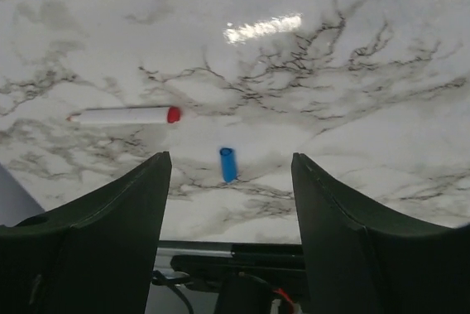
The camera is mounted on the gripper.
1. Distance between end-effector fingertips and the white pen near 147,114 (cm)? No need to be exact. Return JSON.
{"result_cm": 13}
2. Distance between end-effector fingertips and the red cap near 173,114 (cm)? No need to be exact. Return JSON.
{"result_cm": 12}
